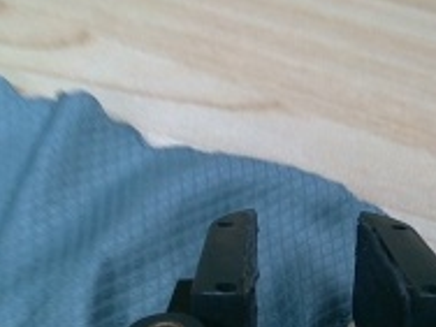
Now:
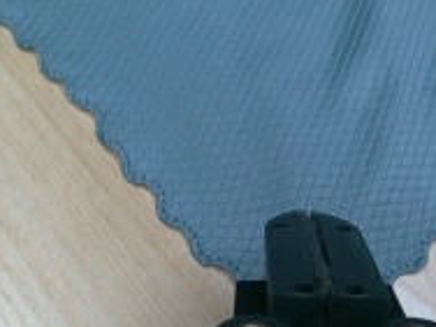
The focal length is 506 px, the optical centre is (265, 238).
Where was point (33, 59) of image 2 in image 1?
out of view
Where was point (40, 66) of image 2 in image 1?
out of view
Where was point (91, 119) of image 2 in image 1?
out of view
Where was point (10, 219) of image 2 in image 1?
out of view
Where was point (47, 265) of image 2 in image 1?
out of view
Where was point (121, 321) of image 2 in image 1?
out of view
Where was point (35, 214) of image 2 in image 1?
out of view
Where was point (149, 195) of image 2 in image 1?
out of view
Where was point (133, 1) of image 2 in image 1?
out of view
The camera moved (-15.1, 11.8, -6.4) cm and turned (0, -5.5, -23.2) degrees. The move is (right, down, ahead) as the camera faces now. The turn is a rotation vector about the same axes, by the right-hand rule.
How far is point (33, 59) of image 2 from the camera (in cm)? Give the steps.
Match in image 1: out of view, so can't triangulate
Depth: about 13.7 cm
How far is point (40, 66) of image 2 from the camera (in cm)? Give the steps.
Match in image 1: out of view, so can't triangulate
Depth: about 13.7 cm
